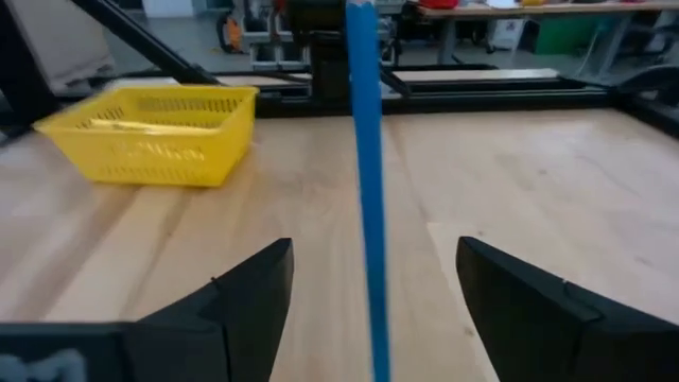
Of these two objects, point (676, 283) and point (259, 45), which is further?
point (259, 45)

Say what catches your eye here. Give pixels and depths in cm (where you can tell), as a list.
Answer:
- yellow basket (154, 132): 26.5 cm
- held pen (366, 191)

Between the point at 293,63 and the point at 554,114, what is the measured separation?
168.7 cm

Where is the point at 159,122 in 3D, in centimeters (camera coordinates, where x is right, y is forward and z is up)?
(-19.6, 36.4, 7.4)

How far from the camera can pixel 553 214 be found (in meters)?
0.261

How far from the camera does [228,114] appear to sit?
356mm

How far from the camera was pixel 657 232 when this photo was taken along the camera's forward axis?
24.2cm

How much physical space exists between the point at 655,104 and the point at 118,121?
1.975ft

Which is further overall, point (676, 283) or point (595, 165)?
point (595, 165)

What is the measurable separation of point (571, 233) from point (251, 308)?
25.2 centimetres

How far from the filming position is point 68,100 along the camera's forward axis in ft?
1.414

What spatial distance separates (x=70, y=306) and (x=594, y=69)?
10.711 ft

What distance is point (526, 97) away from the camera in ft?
1.394

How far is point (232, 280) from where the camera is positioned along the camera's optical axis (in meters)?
0.074

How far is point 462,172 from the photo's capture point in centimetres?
31.3

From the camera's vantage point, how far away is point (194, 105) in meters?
0.356

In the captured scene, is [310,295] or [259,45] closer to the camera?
[310,295]

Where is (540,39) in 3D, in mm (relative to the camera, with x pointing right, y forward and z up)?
(2223, 3776, 1699)
